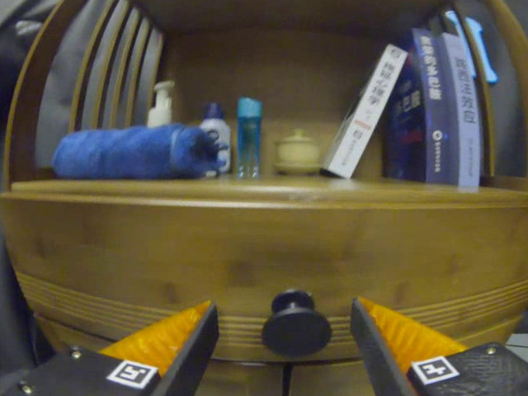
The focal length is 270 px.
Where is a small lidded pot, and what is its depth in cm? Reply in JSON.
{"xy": [297, 152], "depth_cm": 39.8}
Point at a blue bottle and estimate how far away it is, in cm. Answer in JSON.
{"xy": [249, 138], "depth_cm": 41.4}
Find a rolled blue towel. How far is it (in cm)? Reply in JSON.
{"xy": [132, 152], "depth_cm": 20.6}
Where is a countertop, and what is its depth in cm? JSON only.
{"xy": [280, 190], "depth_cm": 15.6}
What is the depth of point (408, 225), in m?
0.154
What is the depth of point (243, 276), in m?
0.151
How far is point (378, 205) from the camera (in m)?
0.154
